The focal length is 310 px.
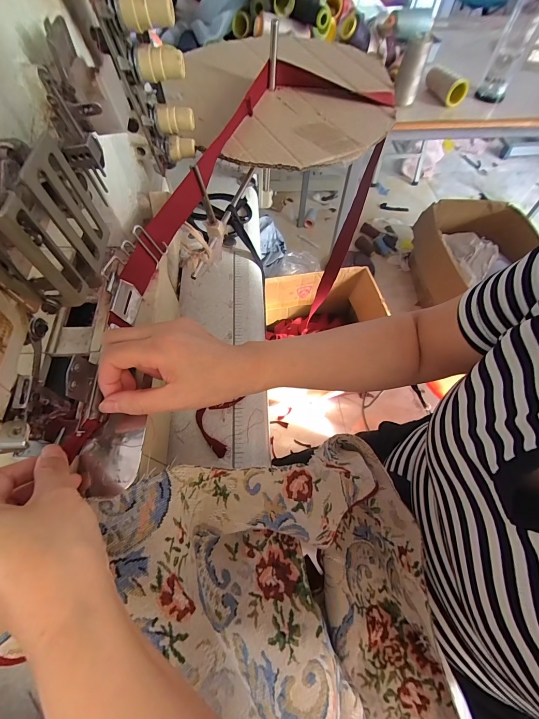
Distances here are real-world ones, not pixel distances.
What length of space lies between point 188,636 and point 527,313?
12.91 inches

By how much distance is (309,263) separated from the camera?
120.4 centimetres

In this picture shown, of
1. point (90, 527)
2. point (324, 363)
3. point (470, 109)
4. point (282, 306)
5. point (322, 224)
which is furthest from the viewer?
point (322, 224)

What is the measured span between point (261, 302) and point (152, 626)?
35.9 cm

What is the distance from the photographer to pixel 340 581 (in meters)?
0.37

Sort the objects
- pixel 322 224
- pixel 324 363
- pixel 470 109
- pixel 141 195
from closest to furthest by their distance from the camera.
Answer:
pixel 324 363 < pixel 141 195 < pixel 470 109 < pixel 322 224

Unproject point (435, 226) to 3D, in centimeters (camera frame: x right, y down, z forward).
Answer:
(62.6, -50.3, 116.7)

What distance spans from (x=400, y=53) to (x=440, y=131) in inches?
7.85

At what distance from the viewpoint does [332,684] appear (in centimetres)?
26.6

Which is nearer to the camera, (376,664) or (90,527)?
(90,527)

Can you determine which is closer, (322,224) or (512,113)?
(512,113)

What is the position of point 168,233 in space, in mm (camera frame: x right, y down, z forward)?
(-102, -128, 312)

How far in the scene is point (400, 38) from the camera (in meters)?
0.63

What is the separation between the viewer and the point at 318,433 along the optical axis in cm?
104.6

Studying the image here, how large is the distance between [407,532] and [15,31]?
479 millimetres

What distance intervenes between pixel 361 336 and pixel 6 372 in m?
0.28

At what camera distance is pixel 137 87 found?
26.4cm

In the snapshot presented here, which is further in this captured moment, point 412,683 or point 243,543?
point 412,683

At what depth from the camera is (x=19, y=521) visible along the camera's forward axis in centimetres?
16.0

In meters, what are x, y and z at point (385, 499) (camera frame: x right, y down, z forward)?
(0.135, 0.164, 0.361)

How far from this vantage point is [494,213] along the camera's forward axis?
44.58 inches

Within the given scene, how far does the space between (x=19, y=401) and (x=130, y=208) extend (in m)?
0.23

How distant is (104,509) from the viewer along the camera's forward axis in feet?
0.73
